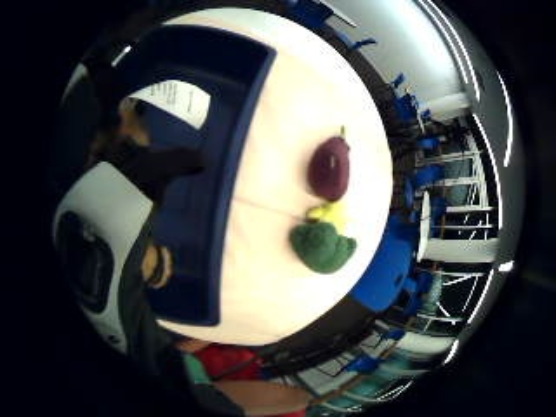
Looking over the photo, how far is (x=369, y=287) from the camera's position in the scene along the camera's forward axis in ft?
1.863

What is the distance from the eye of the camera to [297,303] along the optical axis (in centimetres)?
27.5

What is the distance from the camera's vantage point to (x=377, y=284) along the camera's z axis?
549 mm

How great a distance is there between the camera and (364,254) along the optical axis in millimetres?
397
